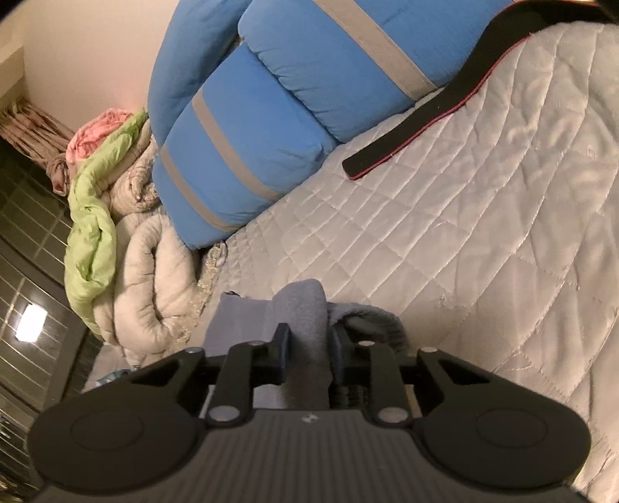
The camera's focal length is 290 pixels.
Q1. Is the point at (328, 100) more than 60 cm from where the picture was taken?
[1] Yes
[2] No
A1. 2

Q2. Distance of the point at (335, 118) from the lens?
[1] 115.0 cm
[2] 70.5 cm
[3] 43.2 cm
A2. 3

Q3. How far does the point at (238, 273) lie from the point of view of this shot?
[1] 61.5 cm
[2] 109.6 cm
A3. 1

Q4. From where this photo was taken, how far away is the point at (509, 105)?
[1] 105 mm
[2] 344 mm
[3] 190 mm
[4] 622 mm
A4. 3

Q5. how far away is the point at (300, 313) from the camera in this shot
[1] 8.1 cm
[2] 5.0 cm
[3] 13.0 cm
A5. 3

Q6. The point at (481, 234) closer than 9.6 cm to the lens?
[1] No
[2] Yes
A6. 1

